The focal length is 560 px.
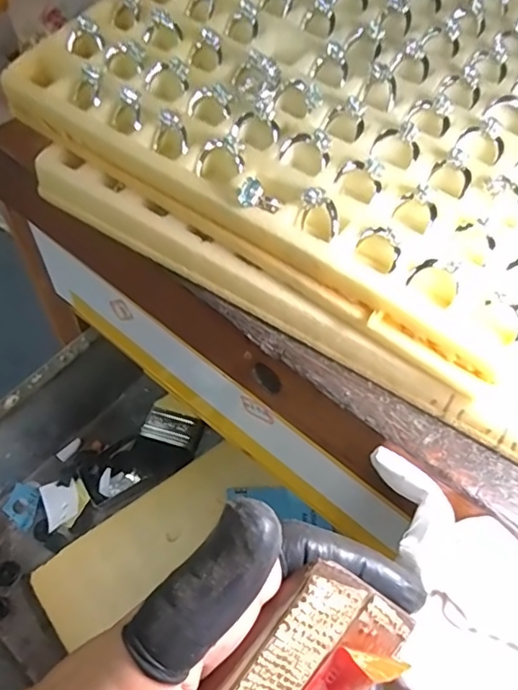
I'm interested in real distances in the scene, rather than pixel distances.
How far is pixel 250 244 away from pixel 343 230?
0.04 metres

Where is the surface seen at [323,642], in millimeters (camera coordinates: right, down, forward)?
(21, 96, 162)

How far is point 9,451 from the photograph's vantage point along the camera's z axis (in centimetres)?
45.2

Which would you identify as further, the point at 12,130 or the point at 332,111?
the point at 12,130

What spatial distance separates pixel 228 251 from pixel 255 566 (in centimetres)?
15.0

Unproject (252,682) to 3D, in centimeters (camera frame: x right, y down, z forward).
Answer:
(-0.2, 10.7, 15.7)

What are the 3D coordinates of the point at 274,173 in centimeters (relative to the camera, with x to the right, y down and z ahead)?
(0.6, -6.2, 24.6)

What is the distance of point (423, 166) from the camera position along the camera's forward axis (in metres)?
0.25

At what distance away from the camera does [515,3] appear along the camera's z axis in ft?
1.06

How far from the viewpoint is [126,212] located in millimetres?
260

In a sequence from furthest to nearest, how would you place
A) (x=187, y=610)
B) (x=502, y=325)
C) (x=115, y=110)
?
(x=115, y=110)
(x=502, y=325)
(x=187, y=610)

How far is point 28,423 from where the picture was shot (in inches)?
17.81

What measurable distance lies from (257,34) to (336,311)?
148 mm

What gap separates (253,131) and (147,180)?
54 millimetres

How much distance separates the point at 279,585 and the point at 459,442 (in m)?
0.09

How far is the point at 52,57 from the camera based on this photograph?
30.1 cm

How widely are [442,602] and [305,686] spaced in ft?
0.19

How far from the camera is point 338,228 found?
0.22 meters

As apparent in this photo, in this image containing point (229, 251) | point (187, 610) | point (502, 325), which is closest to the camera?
point (187, 610)

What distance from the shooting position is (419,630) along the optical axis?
0.18 meters

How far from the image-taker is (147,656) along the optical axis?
121 millimetres

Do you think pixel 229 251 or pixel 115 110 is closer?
pixel 229 251

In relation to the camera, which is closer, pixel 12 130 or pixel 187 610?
pixel 187 610
